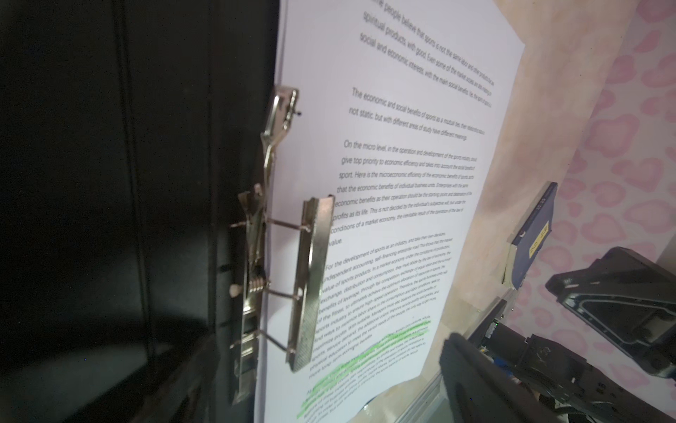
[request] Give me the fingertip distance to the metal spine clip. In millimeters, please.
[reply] 61
